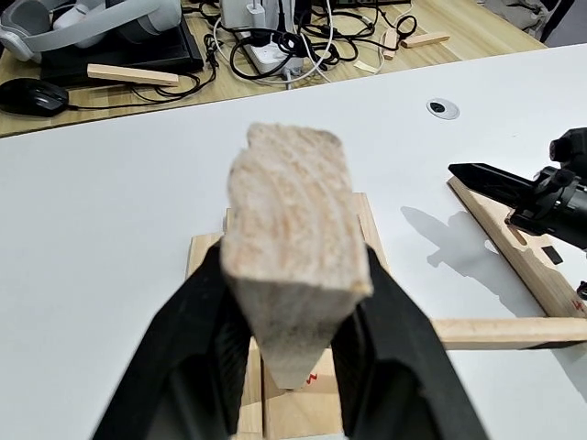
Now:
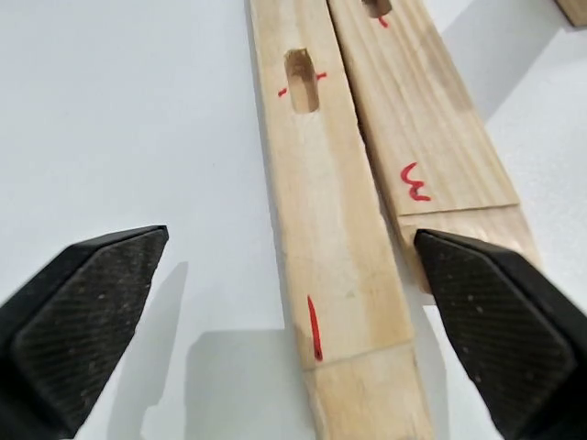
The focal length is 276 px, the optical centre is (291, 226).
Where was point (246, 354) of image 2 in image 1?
out of view
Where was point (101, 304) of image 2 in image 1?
on the gripper
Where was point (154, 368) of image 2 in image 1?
out of view
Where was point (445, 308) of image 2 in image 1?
on the gripper
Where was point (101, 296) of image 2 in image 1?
on the gripper
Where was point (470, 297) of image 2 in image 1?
on the gripper
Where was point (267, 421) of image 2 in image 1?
out of view
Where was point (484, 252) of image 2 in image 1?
on the gripper
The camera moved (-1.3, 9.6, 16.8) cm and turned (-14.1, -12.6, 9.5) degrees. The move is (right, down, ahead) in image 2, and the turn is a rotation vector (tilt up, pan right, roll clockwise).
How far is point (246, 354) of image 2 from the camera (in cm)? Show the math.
Match in image 1: out of view, so can't triangulate
Estimated depth ≈ 10.3 cm
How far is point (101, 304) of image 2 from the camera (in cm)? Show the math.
Match in image 1: it moves with the camera, so can't triangulate
Estimated depth ≈ 6.6 cm
